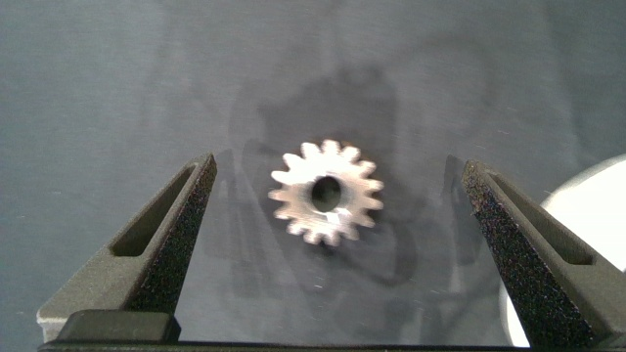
**Question:** Measure the straight-line distance from point <287, 114> to point <308, 175>. Measure in cm.
**Answer:** 3.3cm

**Question:** Find the depth of point <431, 72>. Measure in cm.
**Answer:** 13.9cm

**Question:** Say whether point <335, 278> is located less than 9cm from the camera that shot this.
**Answer:** No

